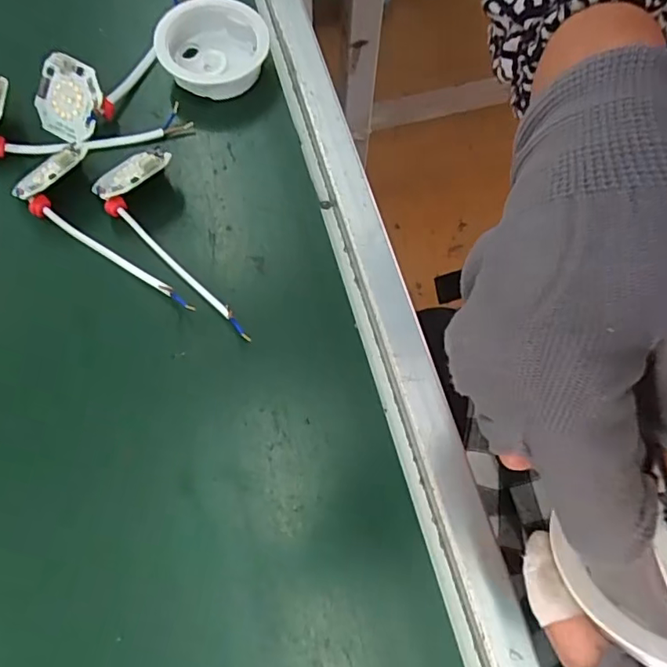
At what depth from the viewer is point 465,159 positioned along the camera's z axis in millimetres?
1281

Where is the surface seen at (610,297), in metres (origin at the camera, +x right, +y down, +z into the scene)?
(0.064, -0.008, 0.132)

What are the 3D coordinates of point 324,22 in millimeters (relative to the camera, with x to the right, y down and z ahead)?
(-11, -357, 654)

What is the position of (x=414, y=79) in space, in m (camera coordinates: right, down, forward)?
(0.186, -0.586, 1.315)

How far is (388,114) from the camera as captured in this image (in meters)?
1.199

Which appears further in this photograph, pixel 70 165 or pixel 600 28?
pixel 70 165

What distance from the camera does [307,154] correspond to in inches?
14.46

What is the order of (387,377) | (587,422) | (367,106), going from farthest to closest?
1. (367,106)
2. (387,377)
3. (587,422)

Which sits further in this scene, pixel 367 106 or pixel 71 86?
pixel 367 106

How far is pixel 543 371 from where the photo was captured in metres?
0.131

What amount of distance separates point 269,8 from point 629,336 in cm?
37.4

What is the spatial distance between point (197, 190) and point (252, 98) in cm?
8.1

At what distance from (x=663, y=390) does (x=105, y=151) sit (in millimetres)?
343

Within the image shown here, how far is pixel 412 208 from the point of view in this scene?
4.085 ft

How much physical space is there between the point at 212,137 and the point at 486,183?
3.455ft

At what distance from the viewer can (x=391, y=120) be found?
3.961 ft

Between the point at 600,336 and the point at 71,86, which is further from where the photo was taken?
the point at 71,86

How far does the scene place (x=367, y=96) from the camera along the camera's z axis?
0.788m

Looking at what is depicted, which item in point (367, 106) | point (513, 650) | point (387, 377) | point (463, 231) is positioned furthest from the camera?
point (463, 231)

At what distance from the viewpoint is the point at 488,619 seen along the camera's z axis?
0.254 metres

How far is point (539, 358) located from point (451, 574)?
178 mm

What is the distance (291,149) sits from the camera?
369mm

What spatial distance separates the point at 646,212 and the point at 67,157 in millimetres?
306
